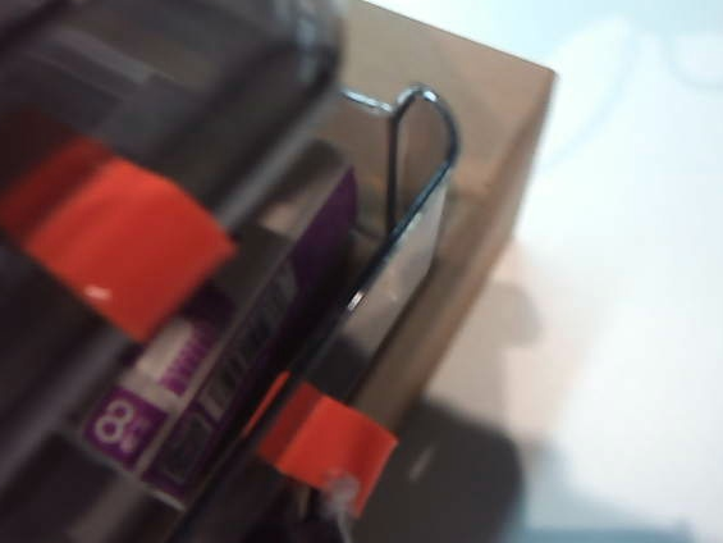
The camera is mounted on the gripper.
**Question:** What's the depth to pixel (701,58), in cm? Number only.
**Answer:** 29.5

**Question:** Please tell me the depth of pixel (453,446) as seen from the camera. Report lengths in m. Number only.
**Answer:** 0.214

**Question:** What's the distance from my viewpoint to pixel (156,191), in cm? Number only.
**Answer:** 6.3

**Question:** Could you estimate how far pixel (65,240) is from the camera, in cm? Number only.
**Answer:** 6.0

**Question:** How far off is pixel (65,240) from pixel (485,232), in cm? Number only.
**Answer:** 13.3

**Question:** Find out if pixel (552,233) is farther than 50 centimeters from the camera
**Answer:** no

